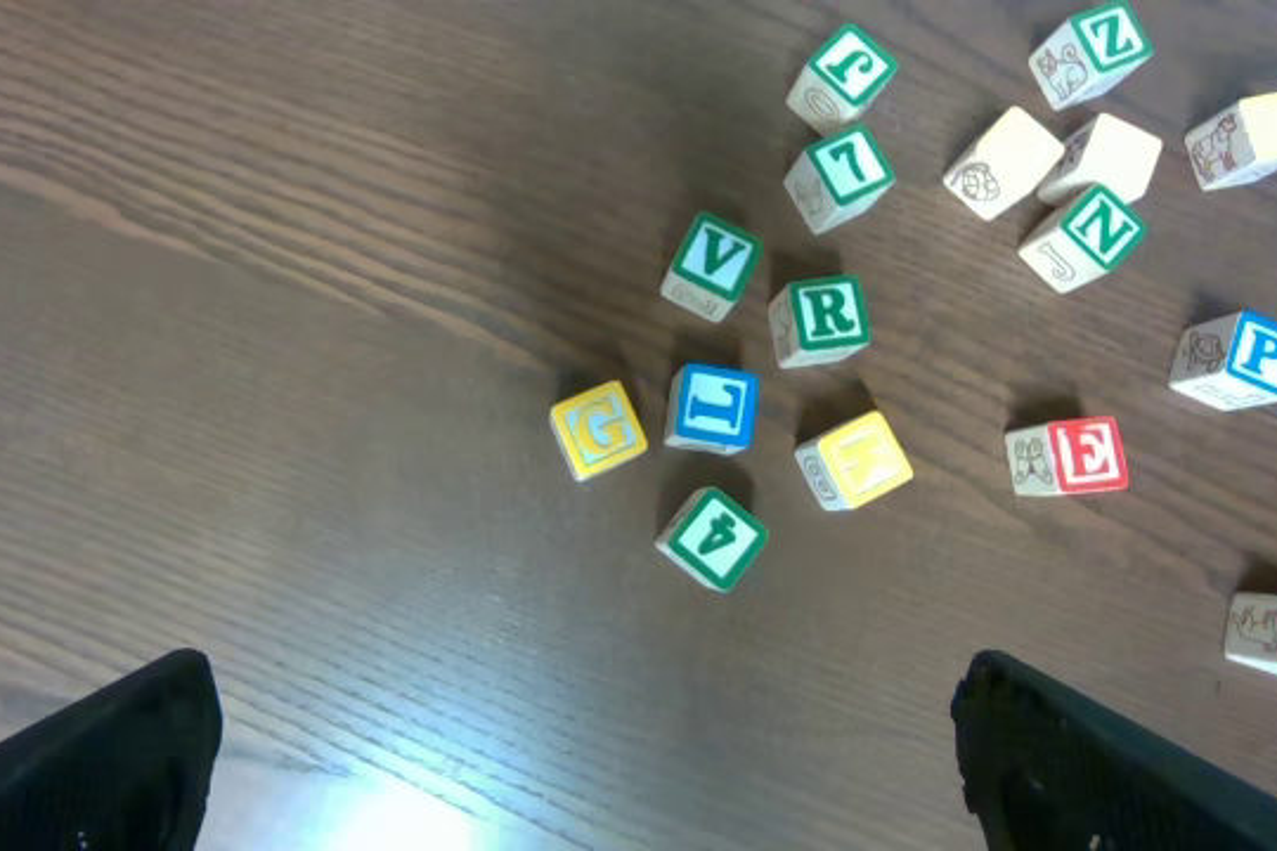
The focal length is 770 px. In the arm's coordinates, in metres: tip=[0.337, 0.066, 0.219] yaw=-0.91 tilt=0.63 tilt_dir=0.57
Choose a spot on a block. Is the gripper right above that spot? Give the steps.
Block: at (1254, 138)
Where the gripper would land: (540, 601)
Offset right in the image ≈ 0.308 m
Offset up in the image ≈ 0.202 m
Image right, in the arm's axes = (cos(yaw), sin(yaw)) = (cos(-0.91), sin(-0.91)) = (0.614, -0.790)
Image up, in the arm's axes = (-sin(yaw), cos(yaw)) = (0.790, 0.614)
Move = offset right × image right + offset up × image up = 0.308 × (0.614, -0.790) + 0.202 × (0.790, 0.614) = (0.349, -0.119) m
Goal = tip + move = (0.337, 0.066) + (0.349, -0.119) = (0.686, -0.053) m
Distance to move = √(0.349² + (-0.119)²) = 0.369 m
Lined up (within 0.02 m)? 0.369 ≥ 0.02, so no
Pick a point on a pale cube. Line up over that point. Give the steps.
Pale cube: at (992, 178)
Where the gripper would land: (540, 601)
Offset right in the image ≈ 0.192 m
Offset up in the image ≈ 0.182 m
Image right, in the arm's axes = (cos(yaw), sin(yaw)) = (cos(-0.91), sin(-0.91)) = (0.614, -0.790)
Image up, in the arm's axes = (-sin(yaw), cos(yaw)) = (0.790, 0.614)
Move = offset right × image right + offset up × image up = 0.192 × (0.614, -0.790) + 0.182 × (0.790, 0.614) = (0.262, -0.040) m
Goal = tip + move = (0.337, 0.066) + (0.262, -0.040) = (0.599, 0.026) m
Distance to move = √(0.262² + (-0.040)²) = 0.265 m
Already lined up (within 0.02 m)? 0.265 ≥ 0.02, so no
